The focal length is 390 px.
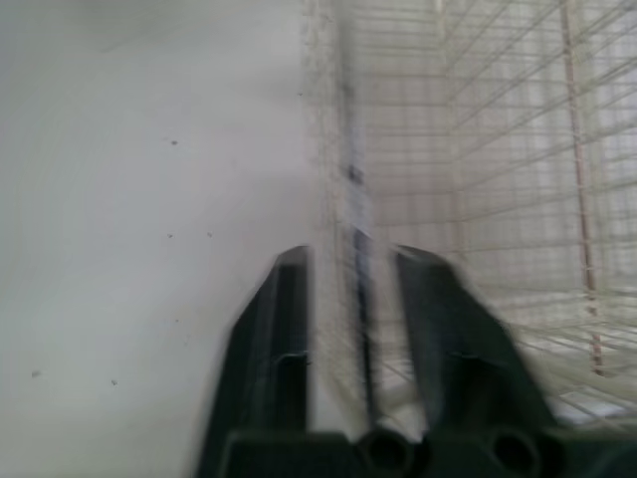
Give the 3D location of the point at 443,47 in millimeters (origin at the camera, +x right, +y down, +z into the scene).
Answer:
(57, -90, 178)

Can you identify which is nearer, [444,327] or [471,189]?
[444,327]

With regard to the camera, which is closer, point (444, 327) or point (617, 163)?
point (444, 327)

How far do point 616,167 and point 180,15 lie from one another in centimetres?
21.3

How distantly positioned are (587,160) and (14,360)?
262 millimetres

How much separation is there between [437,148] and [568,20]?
0.091m

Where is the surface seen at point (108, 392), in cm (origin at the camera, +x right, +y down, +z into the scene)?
(-8.0, 5.7, 14.5)

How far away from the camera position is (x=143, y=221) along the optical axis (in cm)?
15.1

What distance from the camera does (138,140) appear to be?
0.152 meters

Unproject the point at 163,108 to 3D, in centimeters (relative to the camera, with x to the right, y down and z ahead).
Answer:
(-6.3, -5.3, 15.4)

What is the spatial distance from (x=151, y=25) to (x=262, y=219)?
91 mm

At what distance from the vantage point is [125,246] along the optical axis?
0.149 meters

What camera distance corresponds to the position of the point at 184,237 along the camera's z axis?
15.3 cm

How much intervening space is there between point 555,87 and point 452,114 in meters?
0.053

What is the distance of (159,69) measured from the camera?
0.155 meters

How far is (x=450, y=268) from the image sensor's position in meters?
0.084

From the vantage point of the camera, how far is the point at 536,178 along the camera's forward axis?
185 mm

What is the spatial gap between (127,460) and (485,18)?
0.241m

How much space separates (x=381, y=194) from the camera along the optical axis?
0.547 feet

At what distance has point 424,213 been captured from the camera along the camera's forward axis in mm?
173

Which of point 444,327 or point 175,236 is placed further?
point 175,236
